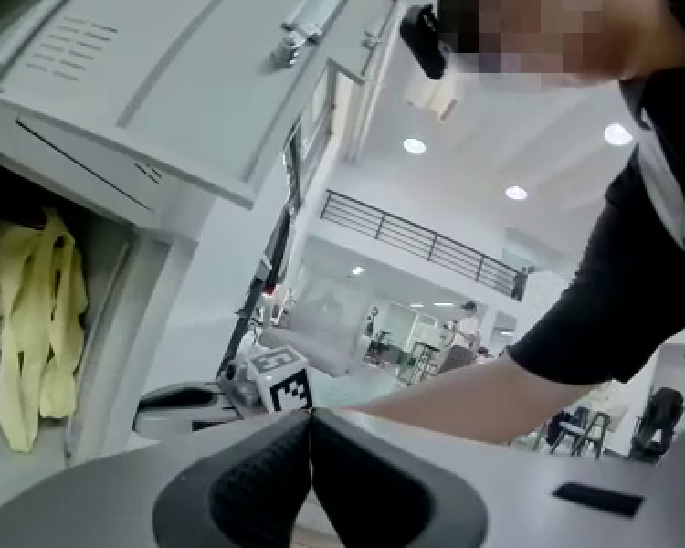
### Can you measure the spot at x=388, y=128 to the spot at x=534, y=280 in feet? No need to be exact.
17

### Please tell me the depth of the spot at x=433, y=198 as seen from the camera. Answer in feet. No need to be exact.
21

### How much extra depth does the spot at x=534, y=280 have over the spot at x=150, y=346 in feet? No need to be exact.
20

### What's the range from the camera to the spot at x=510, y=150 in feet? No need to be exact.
16

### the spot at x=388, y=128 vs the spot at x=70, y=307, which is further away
spot at x=388, y=128

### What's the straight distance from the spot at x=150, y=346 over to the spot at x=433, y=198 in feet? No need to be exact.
22

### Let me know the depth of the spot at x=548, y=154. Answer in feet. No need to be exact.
15

